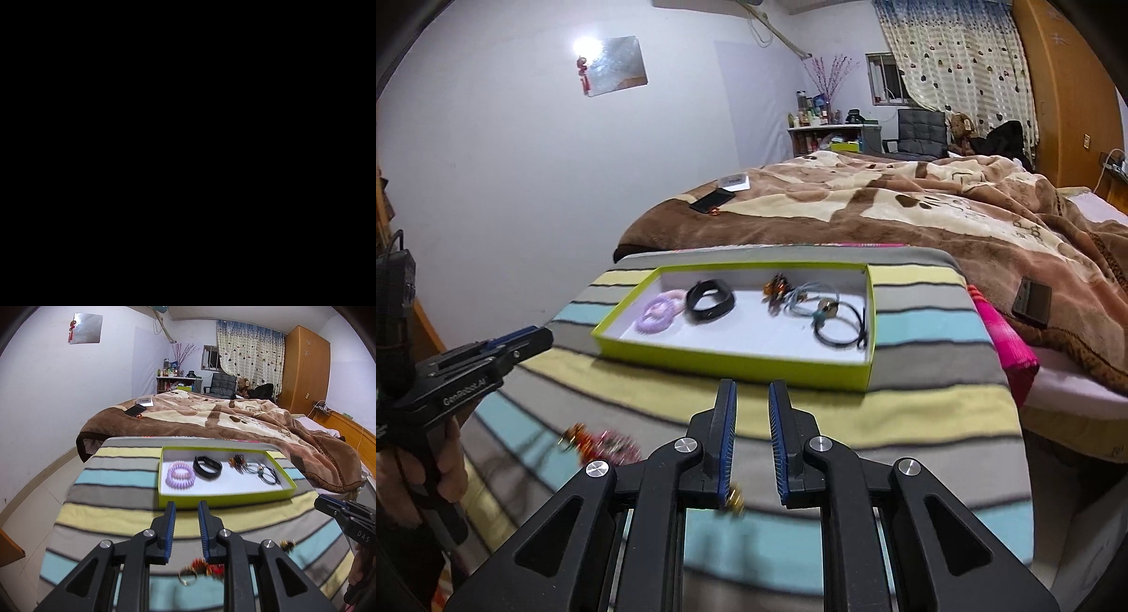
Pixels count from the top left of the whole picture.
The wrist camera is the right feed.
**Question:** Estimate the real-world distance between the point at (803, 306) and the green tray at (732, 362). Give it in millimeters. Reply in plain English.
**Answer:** Taking depth into account, the point at (803, 306) and the green tray at (732, 362) are 116 millimeters apart.

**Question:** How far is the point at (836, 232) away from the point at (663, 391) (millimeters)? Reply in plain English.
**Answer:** A string stretched from the point at (836, 232) to the point at (663, 391) would measure 515 millimeters.

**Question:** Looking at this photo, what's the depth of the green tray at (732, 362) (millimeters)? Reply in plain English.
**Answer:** Along the camera's viewing axis, the green tray at (732, 362) is 229 millimeters out.

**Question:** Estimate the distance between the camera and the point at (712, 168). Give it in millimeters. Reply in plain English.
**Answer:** The camera's distance to the point at (712, 168) comes out to 1820 millimeters.

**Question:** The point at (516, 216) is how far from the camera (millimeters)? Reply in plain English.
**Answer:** The distance between the lens and the point at (516, 216) is 1028 millimeters.

